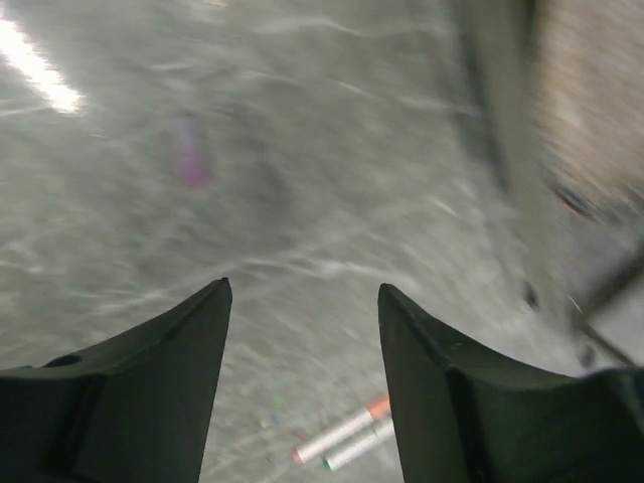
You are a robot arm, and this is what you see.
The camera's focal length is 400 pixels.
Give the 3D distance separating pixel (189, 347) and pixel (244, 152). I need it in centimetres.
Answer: 15.9 cm.
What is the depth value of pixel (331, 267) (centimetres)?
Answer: 30.6 cm.
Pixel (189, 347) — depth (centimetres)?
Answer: 10.5 cm.
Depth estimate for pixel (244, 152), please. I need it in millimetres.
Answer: 240 mm.
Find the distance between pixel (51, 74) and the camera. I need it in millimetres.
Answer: 190 mm.
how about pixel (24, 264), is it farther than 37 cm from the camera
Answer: Nope.
